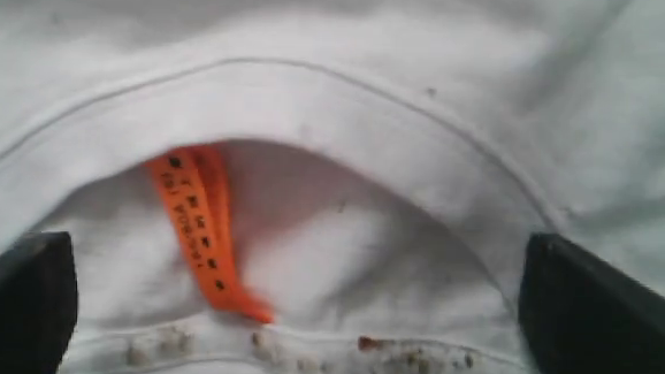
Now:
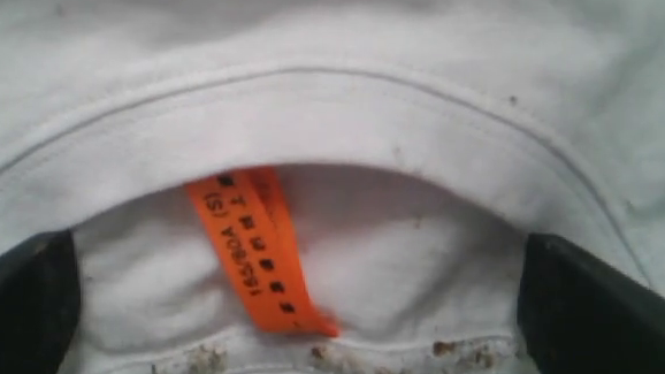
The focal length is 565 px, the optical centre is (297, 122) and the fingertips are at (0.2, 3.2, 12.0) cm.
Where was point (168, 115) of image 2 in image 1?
[135, 104]
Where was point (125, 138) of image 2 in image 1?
[101, 123]
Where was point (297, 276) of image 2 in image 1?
[227, 254]
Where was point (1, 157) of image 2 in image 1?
[11, 139]
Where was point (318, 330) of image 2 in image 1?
[249, 313]
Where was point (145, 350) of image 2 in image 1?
[124, 323]
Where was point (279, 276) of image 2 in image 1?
[214, 253]
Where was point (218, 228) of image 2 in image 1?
[171, 204]
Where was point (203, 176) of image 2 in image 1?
[159, 154]
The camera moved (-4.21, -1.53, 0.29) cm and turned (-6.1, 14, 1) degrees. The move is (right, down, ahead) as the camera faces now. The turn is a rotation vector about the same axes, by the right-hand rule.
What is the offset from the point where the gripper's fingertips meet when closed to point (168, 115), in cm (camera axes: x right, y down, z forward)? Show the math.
In image 1: (135, 104)
Lens distortion: small
Corrected for the turn = (135, 104) rotated by (6.1, -14, -1) degrees = (-33, 42)
Disparity in x = -33 - 168 = -201 px
Pixels from centre = -33 - 297 = -330 px
Depth = (focal length · move right - pixels from centre · move ahead) / disparity = (565 · (-4.21) - (-330) · 0.29) / (-201) = (-2378.65 - (-95.7)) / (-201) = -2282.95 / (-201) = 11.4 cm
Right of the camera = (x - centre x) · depth / focal length = (168 - 297) · 11.4 / 565 = -2.6 cm
Down from the camera = (y - centre y) · depth / focal length = (115 - 122) · 11.4 / 565 = -0.1 cm
Offset = (right, down, depth) - fingertips = (-2.6, -0.1, 11.4) - (0.2, 3.2, 12.0) = (-2.8, -3.3, -0.6) cm
Is that point where the fingertips would close? no
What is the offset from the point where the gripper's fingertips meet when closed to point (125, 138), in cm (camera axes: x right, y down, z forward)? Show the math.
In image 1: (101, 123)
Lens distortion: small
Corrected for the turn = (101, 123) rotated by (6.1, -14, -1) degrees = (-74, 64)
Disparity in x = -74 - 125 = -199 px
Pixels from centre = -74 - 297 = -371 px
Depth = (focal length · move right - pixels from centre · move ahead) / disparity = (565 · (-4.21) - (-371) · 0.29) / (-199) = (-2378.65 - (-107.59)) / (-199) = -2271.06 / (-199) = 11.4 cm
Right of the camera = (x - centre x) · depth / focal length = (125 - 297) · 11.4 / 565 = -3.5 cm
Down from the camera = (y - centre y) · depth / focal length = (138 - 122) · 11.4 / 565 = 0.3 cm
Offset = (right, down, depth) - fingertips = (-3.5, 0.3, 11.4) - (0.2, 3.2, 12.0) = (-3.7, -2.9, -0.6) cm
Is that point where the fingertips would close? no
